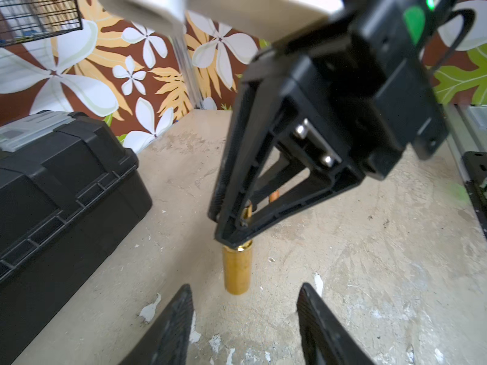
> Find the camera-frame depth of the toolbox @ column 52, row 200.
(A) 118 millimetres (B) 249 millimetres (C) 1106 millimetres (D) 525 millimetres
B
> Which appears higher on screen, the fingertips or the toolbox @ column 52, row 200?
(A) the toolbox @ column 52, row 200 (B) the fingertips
A
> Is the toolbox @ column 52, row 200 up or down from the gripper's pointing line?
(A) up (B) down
B
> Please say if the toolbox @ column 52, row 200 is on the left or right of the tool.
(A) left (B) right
A
